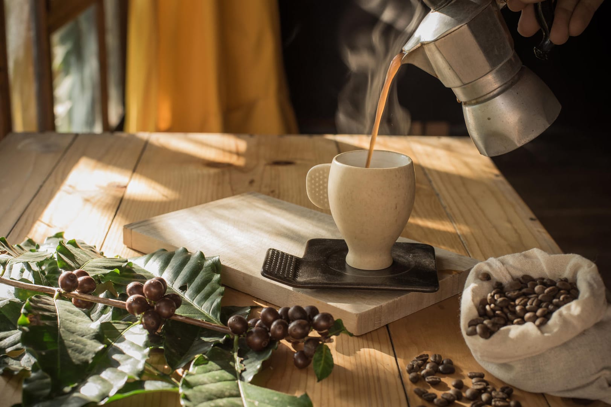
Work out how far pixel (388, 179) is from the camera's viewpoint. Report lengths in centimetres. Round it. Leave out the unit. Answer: 82
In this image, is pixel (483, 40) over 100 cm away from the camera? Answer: Nope.
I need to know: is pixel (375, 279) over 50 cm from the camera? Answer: Yep.
